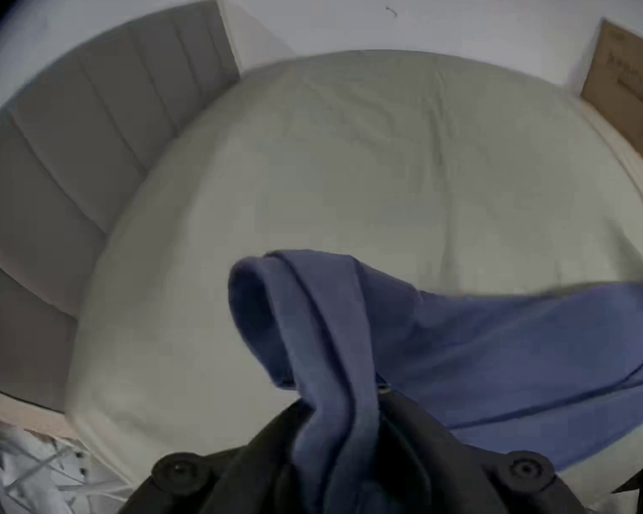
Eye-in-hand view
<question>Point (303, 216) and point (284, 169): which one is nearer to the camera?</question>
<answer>point (303, 216)</answer>
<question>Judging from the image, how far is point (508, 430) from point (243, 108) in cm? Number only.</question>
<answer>72.7</answer>
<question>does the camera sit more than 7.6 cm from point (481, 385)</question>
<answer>Yes</answer>
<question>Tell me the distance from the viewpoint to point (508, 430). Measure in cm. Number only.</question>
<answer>11.6</answer>
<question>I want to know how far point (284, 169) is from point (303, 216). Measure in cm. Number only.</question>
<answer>9.8</answer>
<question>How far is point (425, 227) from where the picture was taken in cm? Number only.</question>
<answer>21.5</answer>
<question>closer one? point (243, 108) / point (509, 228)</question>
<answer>point (509, 228)</answer>
